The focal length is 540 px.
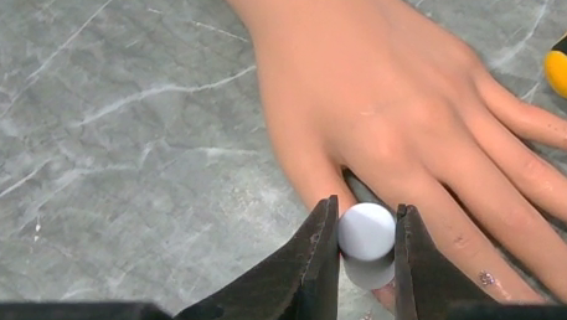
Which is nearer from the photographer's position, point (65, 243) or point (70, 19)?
point (65, 243)

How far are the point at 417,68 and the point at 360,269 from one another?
8.4 cm

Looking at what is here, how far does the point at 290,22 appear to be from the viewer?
7.92 inches

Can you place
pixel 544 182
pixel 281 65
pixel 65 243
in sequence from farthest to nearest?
pixel 65 243
pixel 281 65
pixel 544 182

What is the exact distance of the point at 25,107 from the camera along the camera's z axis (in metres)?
0.261

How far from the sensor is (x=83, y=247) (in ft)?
0.769

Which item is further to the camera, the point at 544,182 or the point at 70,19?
the point at 70,19

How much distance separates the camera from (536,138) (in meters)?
0.191

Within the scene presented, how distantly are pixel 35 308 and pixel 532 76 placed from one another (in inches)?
8.45

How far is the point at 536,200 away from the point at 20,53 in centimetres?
23.4

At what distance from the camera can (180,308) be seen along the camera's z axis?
0.715ft

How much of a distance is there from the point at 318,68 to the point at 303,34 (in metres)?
0.015

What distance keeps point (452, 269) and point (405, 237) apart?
0.065 ft

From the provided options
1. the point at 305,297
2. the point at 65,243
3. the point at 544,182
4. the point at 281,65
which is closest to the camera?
the point at 305,297

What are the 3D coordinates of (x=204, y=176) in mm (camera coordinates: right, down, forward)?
(-31, 7, 231)

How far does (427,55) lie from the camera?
0.193 metres

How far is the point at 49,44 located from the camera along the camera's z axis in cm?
26.8

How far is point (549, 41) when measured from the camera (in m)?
0.213

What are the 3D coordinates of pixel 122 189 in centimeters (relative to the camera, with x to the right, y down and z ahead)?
(-6.4, 1.2, 23.8)

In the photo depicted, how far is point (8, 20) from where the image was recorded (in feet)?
0.909

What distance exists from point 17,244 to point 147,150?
62 millimetres

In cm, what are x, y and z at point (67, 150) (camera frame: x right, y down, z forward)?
(-8.9, -0.4, 24.9)
